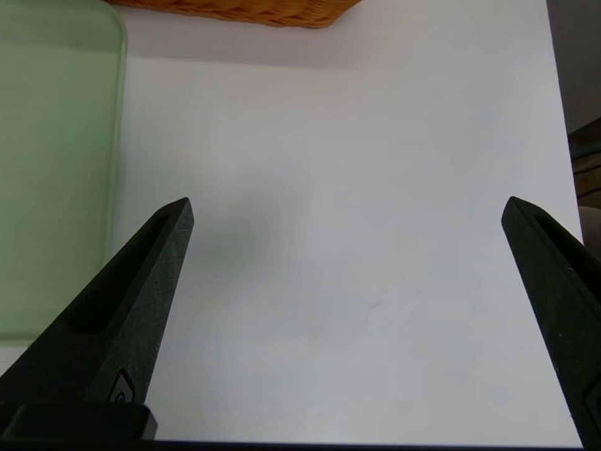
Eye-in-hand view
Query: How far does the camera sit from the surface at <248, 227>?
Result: Approximately 0.320 metres.
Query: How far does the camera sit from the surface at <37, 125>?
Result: Approximately 0.313 metres.
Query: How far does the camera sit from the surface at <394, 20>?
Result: Approximately 0.384 metres.
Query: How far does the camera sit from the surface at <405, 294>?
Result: Approximately 0.326 metres.
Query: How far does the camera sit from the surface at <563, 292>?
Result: Approximately 0.087 metres.
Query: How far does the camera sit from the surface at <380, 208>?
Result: Approximately 0.339 metres.
